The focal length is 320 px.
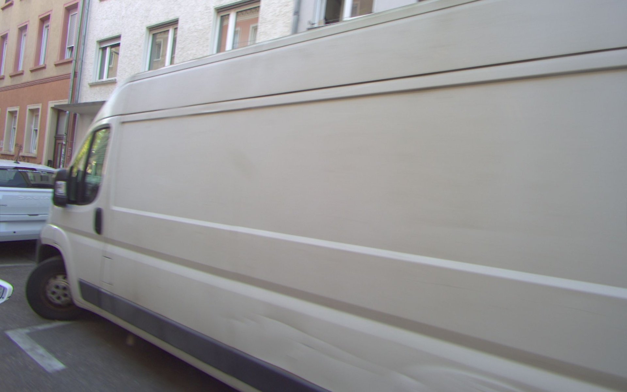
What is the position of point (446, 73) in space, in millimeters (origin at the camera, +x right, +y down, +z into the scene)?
(453, -435, 1105)

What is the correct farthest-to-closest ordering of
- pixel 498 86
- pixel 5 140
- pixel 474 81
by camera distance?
pixel 5 140 > pixel 474 81 > pixel 498 86

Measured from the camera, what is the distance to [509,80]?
100 centimetres

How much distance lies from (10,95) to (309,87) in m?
18.7

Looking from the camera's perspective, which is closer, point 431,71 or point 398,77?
point 431,71

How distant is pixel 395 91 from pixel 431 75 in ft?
0.44

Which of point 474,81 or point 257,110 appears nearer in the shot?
point 474,81

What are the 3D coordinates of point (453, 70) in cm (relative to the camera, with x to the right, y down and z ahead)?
(46, -43, 108)

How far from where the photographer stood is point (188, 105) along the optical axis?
2190 mm

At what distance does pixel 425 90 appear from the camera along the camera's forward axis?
1.13 m

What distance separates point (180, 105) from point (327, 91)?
1161 mm

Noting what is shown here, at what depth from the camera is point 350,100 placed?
51.2 inches

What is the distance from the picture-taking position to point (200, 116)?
2139 millimetres

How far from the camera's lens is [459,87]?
1304 millimetres

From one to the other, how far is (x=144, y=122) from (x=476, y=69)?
232cm

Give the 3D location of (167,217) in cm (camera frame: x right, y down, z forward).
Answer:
(-101, 8, 221)

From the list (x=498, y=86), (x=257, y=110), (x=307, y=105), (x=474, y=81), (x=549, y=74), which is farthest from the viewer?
(x=257, y=110)

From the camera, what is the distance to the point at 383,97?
126 centimetres

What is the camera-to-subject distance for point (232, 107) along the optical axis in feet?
6.46

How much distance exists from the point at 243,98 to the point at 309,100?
1.90 feet

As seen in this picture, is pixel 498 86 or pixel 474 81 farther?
pixel 474 81

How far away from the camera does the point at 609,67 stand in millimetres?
1054

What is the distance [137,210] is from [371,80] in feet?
6.60
